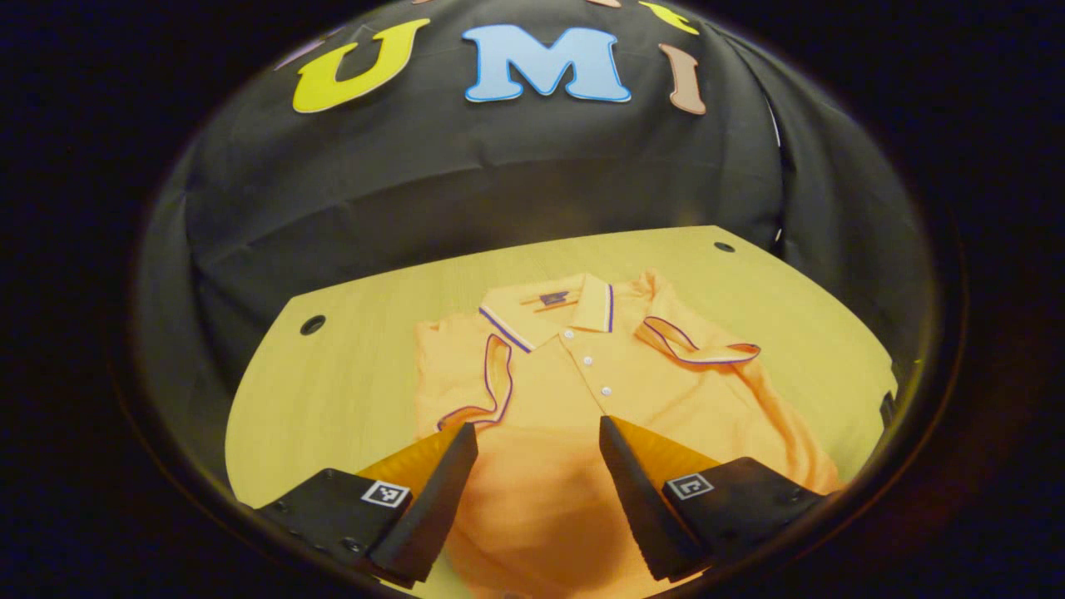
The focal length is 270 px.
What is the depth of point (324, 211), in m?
0.418
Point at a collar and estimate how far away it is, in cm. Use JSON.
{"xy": [527, 329], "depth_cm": 32.9}
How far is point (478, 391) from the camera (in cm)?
25.3
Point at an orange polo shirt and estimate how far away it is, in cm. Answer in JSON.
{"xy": [578, 348], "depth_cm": 28.0}
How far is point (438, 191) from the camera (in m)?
0.475
